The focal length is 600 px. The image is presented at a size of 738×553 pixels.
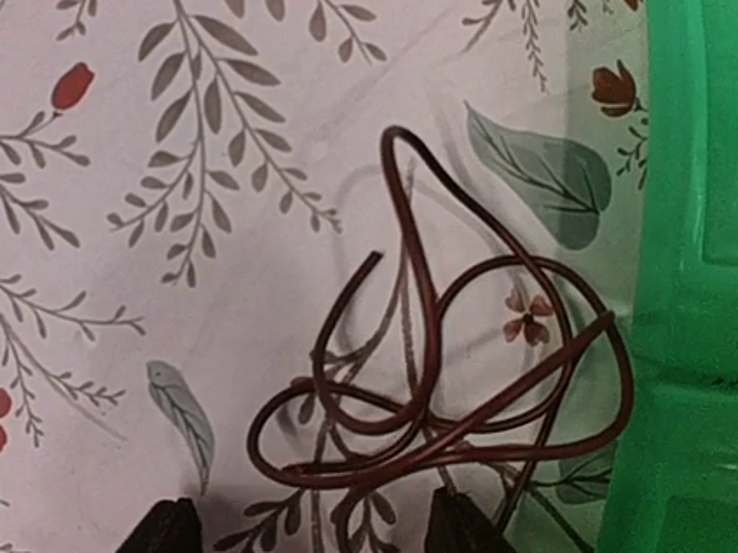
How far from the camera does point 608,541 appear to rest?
7.9cm

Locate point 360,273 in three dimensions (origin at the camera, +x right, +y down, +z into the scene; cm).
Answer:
(-0.2, -0.1, 10.2)

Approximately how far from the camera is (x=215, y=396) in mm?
98

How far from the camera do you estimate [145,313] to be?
0.096 metres

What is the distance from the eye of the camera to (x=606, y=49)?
0.110 m

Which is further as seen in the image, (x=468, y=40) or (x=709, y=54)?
(x=468, y=40)

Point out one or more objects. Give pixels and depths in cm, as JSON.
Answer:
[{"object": "bin", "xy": [719, 154], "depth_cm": 7.4}]

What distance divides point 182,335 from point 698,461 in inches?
3.24

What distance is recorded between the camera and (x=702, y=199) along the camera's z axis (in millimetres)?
75

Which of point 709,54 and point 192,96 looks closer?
point 709,54

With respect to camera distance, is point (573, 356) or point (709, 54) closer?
point (709, 54)

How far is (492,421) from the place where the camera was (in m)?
0.107

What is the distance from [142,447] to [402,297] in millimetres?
53

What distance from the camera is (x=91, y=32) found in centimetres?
9.3

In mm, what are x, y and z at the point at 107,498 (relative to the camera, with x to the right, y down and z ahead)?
(-46, 41, 95)

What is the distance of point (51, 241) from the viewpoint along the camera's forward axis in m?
0.093

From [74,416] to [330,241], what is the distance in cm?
5.5

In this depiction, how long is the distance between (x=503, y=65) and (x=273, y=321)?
0.064 metres
